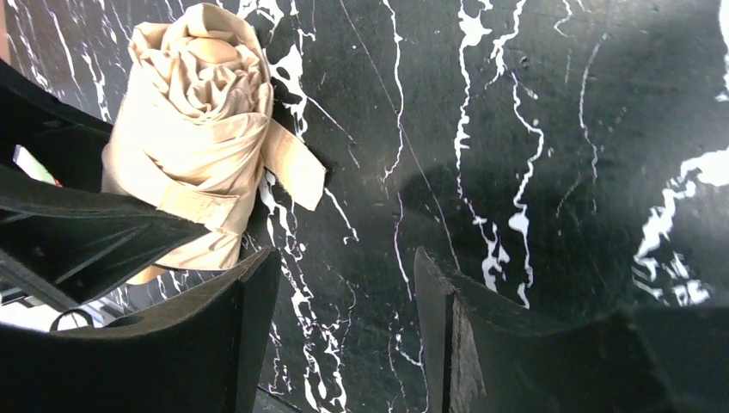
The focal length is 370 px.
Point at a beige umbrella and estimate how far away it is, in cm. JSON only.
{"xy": [199, 138], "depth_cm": 15.7}
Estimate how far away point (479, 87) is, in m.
0.129
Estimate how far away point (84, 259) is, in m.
0.179
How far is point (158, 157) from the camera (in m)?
0.164
